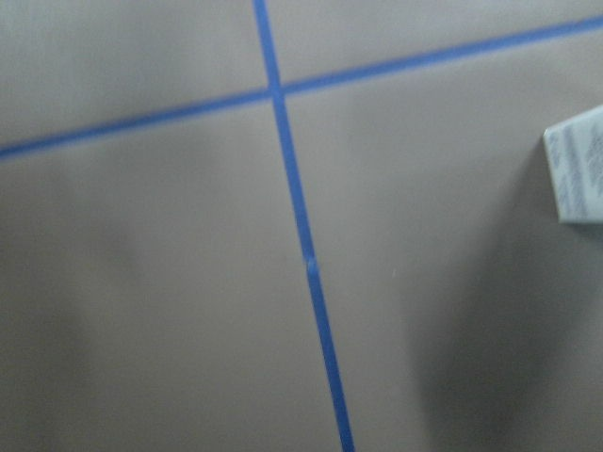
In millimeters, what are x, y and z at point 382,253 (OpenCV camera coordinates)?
(62, 20, 340)

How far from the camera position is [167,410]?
34.7cm

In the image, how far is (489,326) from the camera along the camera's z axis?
1.109 ft

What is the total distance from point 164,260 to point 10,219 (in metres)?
0.127

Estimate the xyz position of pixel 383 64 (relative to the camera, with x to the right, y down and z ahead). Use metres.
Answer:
(0.063, -0.126, 0.336)

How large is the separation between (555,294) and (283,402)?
0.226 m

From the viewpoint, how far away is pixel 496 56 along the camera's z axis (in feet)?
1.092

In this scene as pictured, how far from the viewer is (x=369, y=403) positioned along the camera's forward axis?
342 mm

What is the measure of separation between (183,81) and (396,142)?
0.171 m

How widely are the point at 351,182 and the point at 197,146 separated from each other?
0.405ft

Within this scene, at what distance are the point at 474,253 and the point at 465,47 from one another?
158 mm

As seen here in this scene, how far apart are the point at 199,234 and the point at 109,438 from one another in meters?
0.178

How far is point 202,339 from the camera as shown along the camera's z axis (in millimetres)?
345

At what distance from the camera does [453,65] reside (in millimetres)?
334

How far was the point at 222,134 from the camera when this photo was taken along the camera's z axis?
341 millimetres

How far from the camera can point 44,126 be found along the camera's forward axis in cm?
34.5

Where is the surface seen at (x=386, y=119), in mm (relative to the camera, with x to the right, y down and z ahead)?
(65, -84, 337)

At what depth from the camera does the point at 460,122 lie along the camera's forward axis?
335mm
